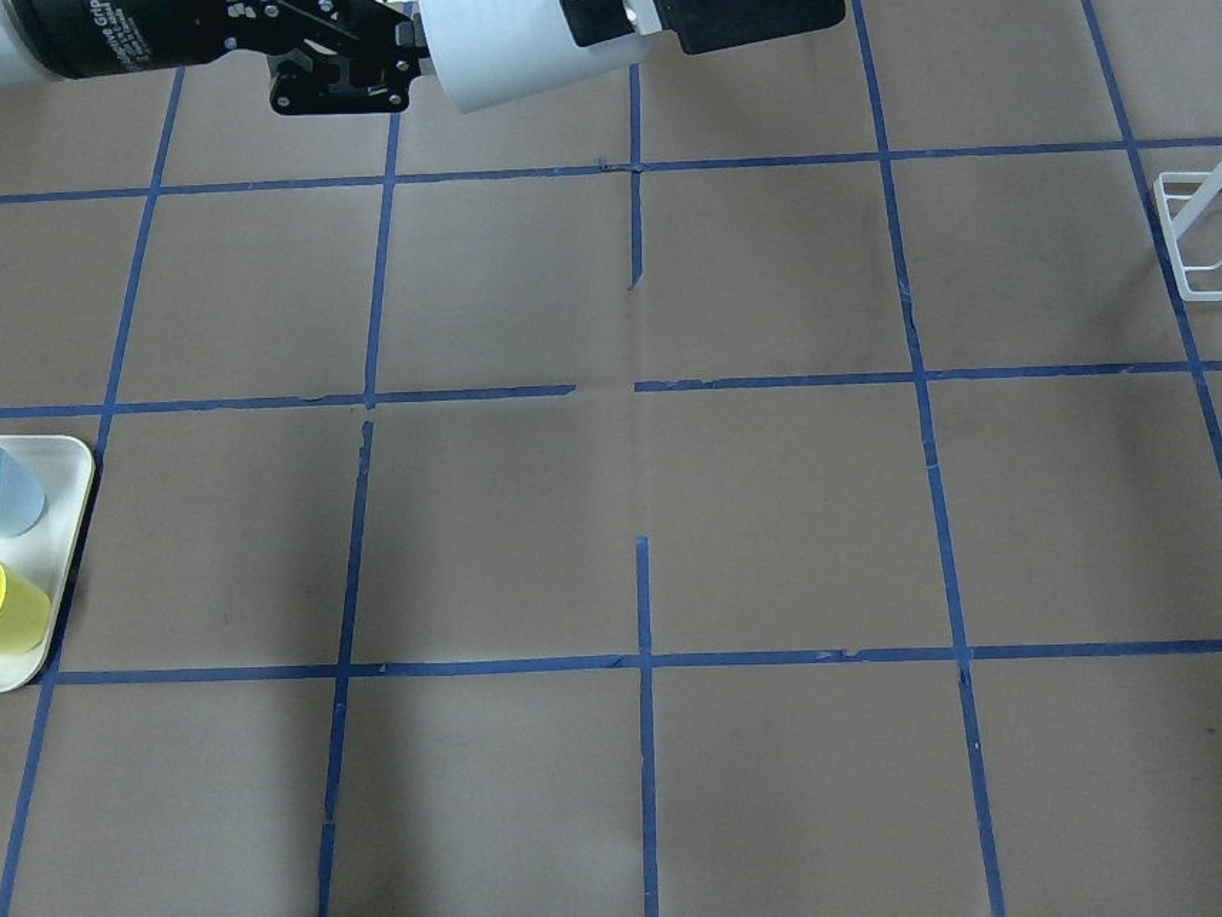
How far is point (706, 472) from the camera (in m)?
0.84
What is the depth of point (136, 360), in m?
0.92
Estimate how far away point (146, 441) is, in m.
0.89
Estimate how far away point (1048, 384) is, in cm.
86.3
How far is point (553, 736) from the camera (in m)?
0.77
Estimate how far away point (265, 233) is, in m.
0.98
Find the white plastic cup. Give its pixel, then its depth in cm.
(492, 13), 38.7 cm
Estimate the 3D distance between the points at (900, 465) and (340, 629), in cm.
48.3
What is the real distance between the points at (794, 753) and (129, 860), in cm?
50.4
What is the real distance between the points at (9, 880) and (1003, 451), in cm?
84.7
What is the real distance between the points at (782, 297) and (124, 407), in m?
0.61
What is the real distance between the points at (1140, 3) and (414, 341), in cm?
82.1
